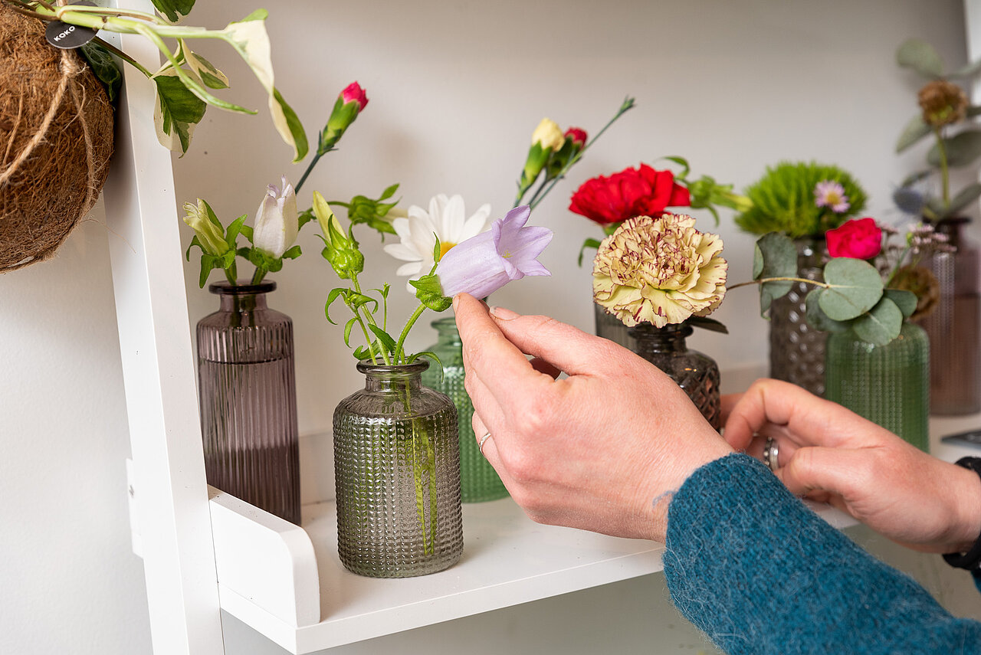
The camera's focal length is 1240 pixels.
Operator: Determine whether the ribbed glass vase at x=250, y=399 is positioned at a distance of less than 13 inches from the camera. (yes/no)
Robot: no
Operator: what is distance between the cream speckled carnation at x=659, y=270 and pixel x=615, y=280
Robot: approximately 1.0 inches
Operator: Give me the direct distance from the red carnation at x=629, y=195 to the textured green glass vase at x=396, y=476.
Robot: approximately 8.1 inches
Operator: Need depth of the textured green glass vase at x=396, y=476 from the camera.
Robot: approximately 23.1 inches
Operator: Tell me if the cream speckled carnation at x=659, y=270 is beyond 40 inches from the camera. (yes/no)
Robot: no
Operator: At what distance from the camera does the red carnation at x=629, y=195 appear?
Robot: approximately 26.5 inches
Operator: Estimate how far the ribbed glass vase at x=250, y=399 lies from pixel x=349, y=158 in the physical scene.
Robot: approximately 6.3 inches
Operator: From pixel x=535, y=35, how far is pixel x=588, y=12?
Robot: approximately 1.7 inches
